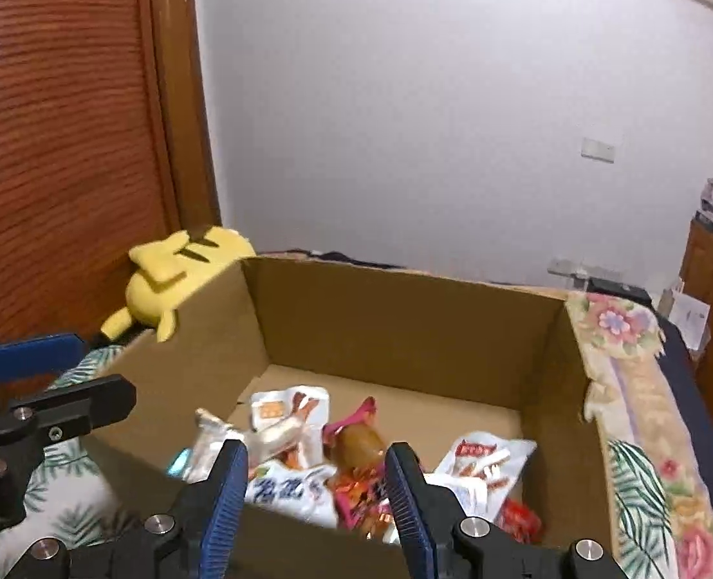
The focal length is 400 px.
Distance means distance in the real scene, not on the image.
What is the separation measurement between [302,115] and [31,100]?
1.39m

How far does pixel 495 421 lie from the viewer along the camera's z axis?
34.4cm

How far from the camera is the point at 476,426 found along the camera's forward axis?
33.9cm

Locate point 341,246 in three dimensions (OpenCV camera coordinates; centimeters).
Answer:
(-7.8, -22.8, 210.0)

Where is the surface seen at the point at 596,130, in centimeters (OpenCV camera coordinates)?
(110.2, -76.1, 146.7)

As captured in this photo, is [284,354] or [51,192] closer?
[284,354]

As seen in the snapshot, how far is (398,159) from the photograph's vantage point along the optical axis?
5.939 feet

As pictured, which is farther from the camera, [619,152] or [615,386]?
[619,152]

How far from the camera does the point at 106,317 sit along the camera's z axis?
864 millimetres

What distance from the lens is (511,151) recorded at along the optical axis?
1.64 metres

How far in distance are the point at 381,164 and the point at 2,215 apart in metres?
1.59

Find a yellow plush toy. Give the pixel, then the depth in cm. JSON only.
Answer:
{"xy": [178, 262], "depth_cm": 93.2}

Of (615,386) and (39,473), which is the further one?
(615,386)

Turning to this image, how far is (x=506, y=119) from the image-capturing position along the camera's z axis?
1586 millimetres

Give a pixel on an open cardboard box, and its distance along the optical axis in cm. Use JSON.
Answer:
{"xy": [390, 320], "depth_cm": 35.8}

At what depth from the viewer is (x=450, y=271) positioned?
2.00 metres

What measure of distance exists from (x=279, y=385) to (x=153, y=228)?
844 mm

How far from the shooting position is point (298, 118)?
183.7 cm

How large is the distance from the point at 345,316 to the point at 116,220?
81.1cm
